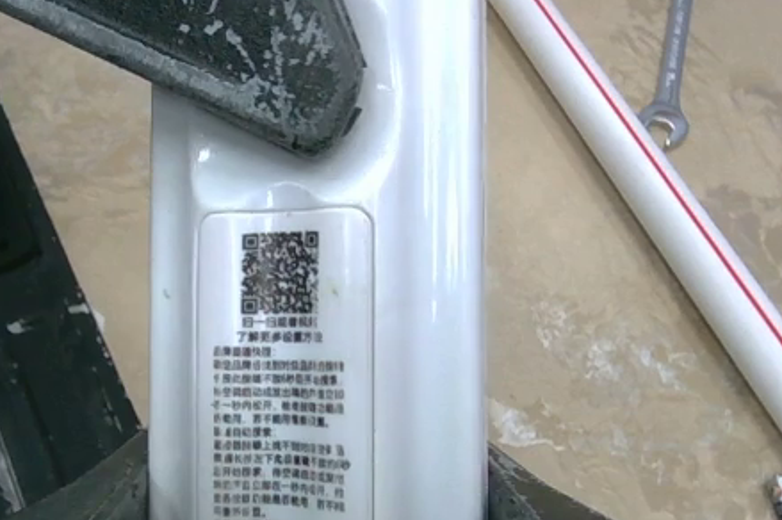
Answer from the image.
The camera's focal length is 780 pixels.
| lens-to-wrench at (676, 45) distance | 40.4cm |
| TCP lateral offset to the remote at (428, 312) | right by 1.6cm |
| the wrench at (676, 45) sideways correction | right by 18.7cm |
| TCP lateral offset to the pipe at (695, 235) | right by 16.1cm |
| remaining end effector advance to the pipe at (695, 235) | 16.5cm |
